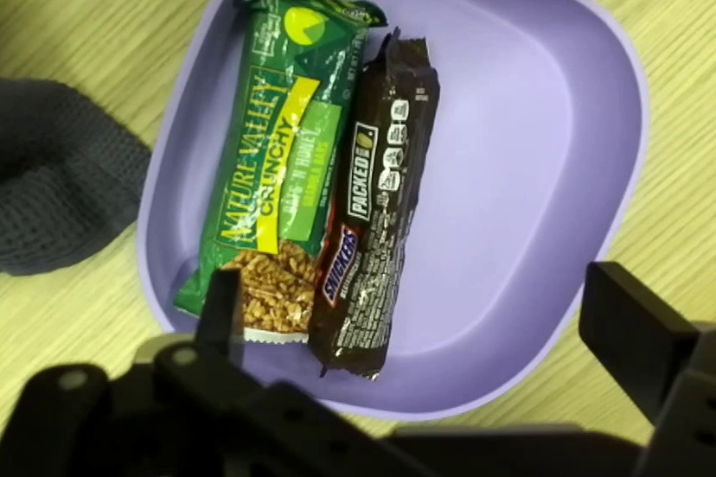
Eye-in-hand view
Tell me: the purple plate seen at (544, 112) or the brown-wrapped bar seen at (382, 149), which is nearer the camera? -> the brown-wrapped bar
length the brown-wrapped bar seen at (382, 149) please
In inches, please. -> around 5.2 inches
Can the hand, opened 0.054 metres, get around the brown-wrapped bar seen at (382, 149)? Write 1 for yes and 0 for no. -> 1
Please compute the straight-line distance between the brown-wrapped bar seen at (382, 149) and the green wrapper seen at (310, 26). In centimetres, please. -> around 5.1 centimetres
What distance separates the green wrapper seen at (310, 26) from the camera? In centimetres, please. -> around 22.0 centimetres
